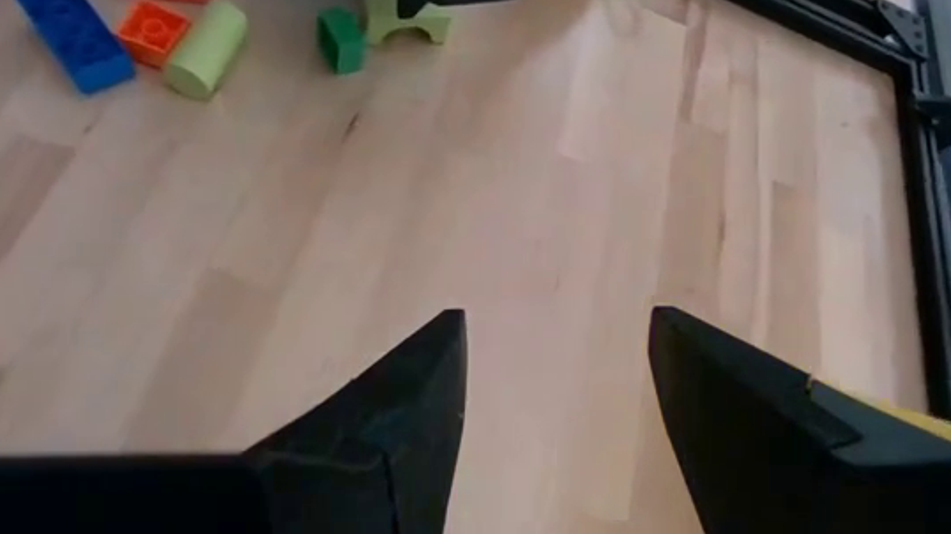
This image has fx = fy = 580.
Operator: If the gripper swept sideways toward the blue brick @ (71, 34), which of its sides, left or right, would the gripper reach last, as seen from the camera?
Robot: left
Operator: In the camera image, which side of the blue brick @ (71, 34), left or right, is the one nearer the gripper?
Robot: right
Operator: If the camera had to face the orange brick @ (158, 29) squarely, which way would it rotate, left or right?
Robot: left
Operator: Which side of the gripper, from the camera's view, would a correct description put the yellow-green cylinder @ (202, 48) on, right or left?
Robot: left
